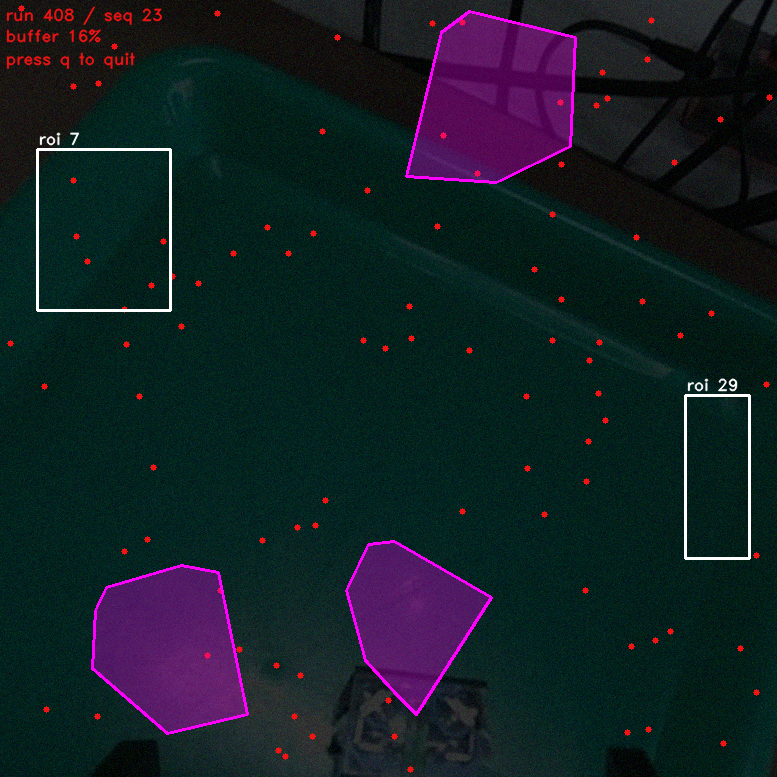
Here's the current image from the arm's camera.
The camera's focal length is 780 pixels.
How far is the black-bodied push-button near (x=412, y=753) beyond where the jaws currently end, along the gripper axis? 0.017m
